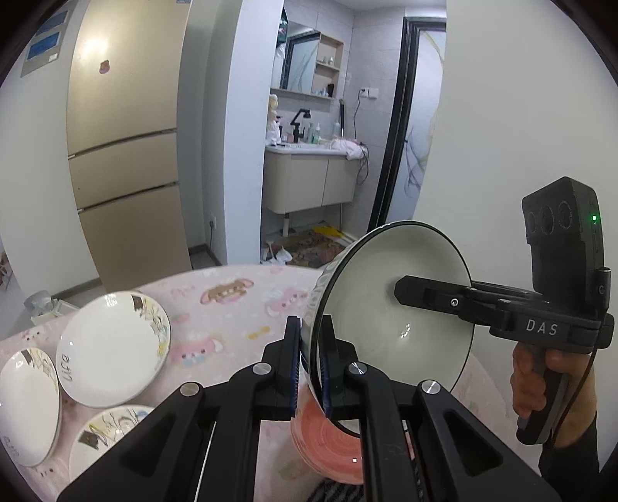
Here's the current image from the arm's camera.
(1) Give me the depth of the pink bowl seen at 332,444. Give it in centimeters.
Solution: 18.3 cm.
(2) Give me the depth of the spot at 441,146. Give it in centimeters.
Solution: 34.0 cm.
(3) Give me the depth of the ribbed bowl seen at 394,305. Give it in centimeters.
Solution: 15.5 cm.
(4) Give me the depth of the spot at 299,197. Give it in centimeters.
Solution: 154.4 cm.
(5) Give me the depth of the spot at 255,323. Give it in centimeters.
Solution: 34.0 cm.
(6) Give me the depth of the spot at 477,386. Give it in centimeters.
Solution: 26.0 cm.
